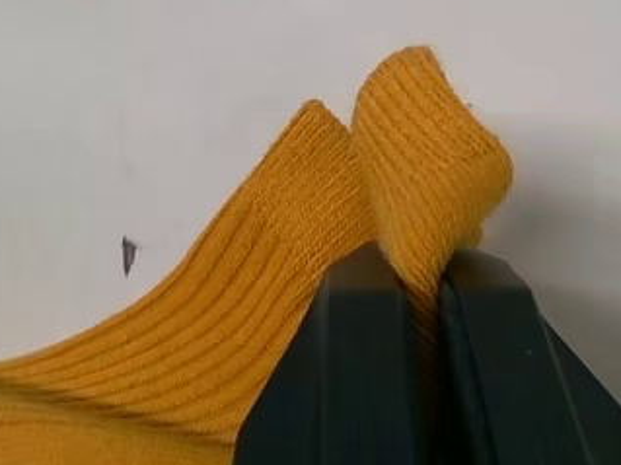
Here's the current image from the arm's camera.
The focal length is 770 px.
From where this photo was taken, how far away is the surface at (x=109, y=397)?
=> Approximately 116 millimetres.
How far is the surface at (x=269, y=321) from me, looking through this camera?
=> It's roughly 109 millimetres from the lens.
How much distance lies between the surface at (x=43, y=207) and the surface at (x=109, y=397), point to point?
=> It comes to 48 millimetres.
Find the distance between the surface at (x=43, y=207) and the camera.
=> The depth is 147 millimetres.
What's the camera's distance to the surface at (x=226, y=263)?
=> About 115 millimetres from the camera.
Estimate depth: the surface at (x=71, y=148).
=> Roughly 151 millimetres.
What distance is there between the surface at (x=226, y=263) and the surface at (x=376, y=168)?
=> ~31 millimetres
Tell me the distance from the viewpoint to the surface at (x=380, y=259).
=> It's roughly 85 millimetres from the lens.
